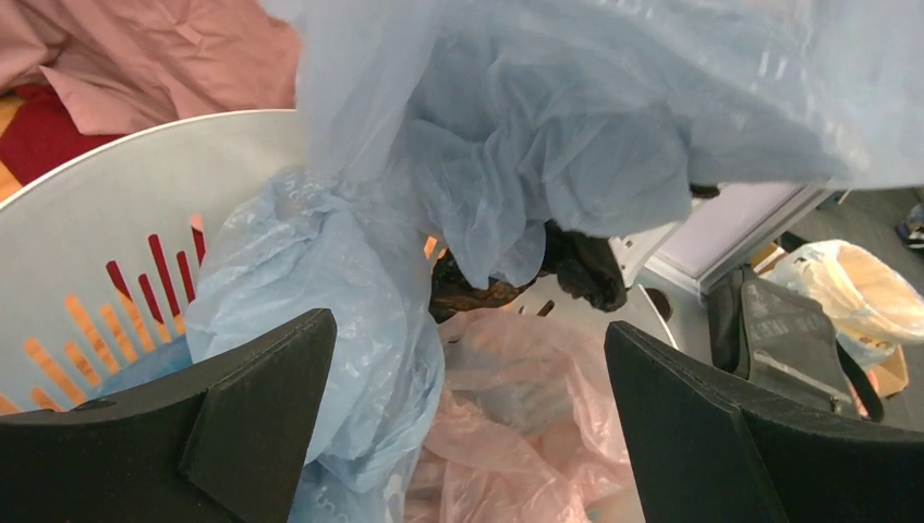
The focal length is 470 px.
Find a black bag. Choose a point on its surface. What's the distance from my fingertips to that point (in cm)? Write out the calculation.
Where the fingertips would meet: pixel (468, 325), depth ≈ 14.9 cm
Black bag: pixel (778, 348), depth ≈ 70.9 cm
Forward = object depth - fingertip depth = 70.9 - 14.9 = 56.0 cm
Right of the fingertips ≈ 47.0 cm
Down from the fingertips ≈ 10.6 cm
Total distance = sqrt(forward^2 + right^2 + down^2) = sqrt(56.0^2 + 47.0^2 + 10.6^2) = 73.9 cm
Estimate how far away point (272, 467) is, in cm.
10.6
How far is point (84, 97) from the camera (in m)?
0.575
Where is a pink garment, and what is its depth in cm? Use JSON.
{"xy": [148, 62], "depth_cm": 54.0}
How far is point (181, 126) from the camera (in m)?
0.250
